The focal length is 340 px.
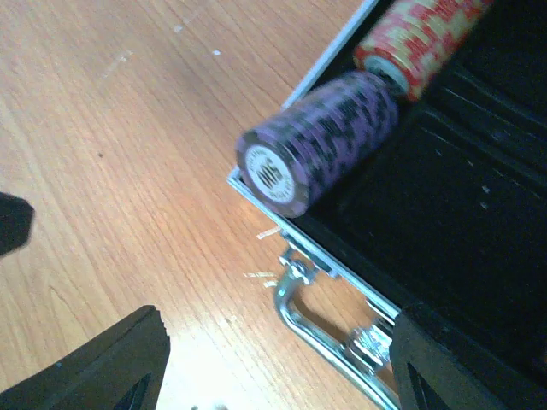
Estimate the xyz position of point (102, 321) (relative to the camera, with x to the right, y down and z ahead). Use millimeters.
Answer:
(-108, 74, 209)

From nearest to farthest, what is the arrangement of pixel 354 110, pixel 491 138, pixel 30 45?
pixel 354 110, pixel 491 138, pixel 30 45

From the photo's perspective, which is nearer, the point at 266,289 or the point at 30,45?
the point at 266,289

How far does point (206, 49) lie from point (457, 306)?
21.9 centimetres

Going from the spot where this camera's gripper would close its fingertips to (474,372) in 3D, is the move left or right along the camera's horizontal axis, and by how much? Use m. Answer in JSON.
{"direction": "right", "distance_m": 0.033}

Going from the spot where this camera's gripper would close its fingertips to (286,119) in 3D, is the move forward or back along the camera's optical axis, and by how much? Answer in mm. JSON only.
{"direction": "forward", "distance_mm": 37}

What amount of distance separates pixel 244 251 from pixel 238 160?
68 millimetres

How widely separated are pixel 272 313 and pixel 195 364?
0.176ft

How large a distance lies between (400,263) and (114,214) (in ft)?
0.590

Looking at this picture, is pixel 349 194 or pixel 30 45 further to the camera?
pixel 30 45

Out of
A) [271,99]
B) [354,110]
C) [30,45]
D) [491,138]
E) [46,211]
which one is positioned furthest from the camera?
[30,45]

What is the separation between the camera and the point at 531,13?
0.556ft

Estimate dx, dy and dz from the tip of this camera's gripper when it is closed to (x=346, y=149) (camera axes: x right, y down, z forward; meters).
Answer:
(0.029, -0.056, 0.043)

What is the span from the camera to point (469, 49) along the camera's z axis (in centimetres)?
16.8

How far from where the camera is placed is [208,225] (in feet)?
0.671

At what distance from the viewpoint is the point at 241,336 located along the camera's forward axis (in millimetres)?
186

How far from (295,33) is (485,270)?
0.579ft

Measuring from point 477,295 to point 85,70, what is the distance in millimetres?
299

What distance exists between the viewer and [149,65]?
24.1cm

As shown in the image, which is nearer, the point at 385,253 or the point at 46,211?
the point at 385,253

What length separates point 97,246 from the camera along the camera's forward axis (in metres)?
0.222

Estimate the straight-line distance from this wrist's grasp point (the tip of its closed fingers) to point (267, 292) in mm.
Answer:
94

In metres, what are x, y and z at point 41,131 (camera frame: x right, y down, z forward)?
(-0.179, -0.056, 0.255)

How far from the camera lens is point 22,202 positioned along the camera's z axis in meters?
0.102

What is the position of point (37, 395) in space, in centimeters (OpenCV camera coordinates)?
(-3.6, 2.9, 5.1)

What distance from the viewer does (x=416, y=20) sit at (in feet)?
0.496

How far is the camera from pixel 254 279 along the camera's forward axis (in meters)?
0.191
